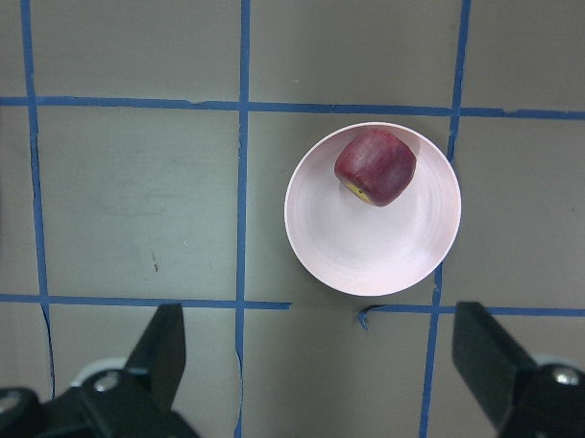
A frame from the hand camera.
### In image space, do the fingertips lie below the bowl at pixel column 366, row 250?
yes

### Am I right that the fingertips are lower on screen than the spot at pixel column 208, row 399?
no

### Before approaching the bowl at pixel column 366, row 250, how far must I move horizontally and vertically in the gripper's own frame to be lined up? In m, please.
right 0.075 m; down 0.088 m

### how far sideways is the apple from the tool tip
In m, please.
right 0.071 m

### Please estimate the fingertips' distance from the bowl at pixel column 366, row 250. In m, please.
0.376 m

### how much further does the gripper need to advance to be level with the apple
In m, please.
0.292 m

